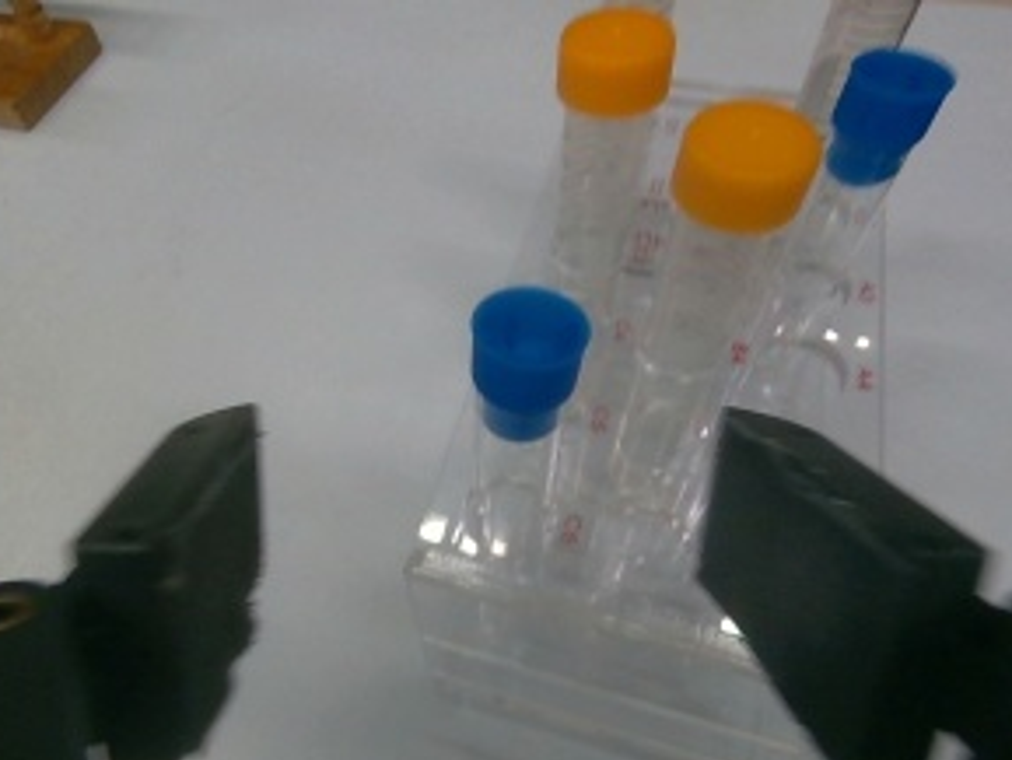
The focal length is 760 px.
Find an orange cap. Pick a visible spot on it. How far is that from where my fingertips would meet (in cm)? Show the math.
Where the fingertips would meet: at (468, 478), depth ≈ 11.2 cm
Orange cap: at (618, 43), depth ≈ 13.6 cm
Ahead = object depth - fingertip depth = 13.6 - 11.2 = 2.4 cm
Right of the fingertips ≈ 2.9 cm
Down from the fingertips ≈ -7.6 cm
Total distance = sqrt(ahead^2 + right^2 + down^2) = sqrt(2.4^2 + 2.9^2 + (-7.6)^2) = 8.5 cm
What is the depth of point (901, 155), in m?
0.135
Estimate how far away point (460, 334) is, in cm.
25.8
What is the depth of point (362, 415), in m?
0.244
